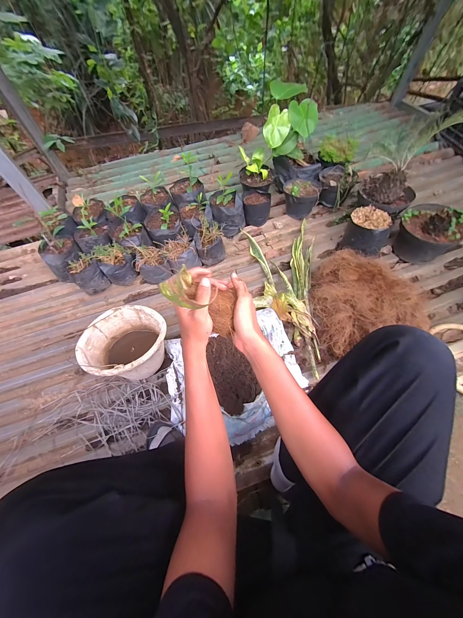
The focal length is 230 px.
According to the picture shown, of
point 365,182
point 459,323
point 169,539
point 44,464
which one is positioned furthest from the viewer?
point 365,182

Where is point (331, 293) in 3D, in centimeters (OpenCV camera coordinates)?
(32.3, -5.0, 74.5)

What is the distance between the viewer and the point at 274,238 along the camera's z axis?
1058 mm

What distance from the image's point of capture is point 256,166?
1.029 metres

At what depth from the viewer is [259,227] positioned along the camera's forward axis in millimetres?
1100

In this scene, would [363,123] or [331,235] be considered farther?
[363,123]

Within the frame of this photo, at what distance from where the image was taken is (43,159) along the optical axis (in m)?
1.354

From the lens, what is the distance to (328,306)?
2.474 feet

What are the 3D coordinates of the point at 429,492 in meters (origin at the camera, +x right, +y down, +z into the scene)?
(0.276, 0.256, 0.322)

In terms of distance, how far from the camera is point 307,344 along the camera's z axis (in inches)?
29.83

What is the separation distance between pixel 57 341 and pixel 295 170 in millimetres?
1273

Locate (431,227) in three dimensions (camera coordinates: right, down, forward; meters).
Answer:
(0.715, -0.291, 0.824)

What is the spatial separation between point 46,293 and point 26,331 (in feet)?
0.598

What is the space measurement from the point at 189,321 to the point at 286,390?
188 mm

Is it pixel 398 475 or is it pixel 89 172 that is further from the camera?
pixel 89 172

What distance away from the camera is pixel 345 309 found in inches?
29.60

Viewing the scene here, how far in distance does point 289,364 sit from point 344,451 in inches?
14.35

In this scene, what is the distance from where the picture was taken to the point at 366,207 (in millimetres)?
884

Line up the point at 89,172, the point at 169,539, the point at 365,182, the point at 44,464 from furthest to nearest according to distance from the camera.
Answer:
the point at 89,172 > the point at 365,182 > the point at 44,464 > the point at 169,539

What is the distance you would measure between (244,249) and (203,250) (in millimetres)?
211

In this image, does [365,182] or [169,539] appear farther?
[365,182]

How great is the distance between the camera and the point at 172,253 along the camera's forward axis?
2.976ft

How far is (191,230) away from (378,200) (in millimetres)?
775
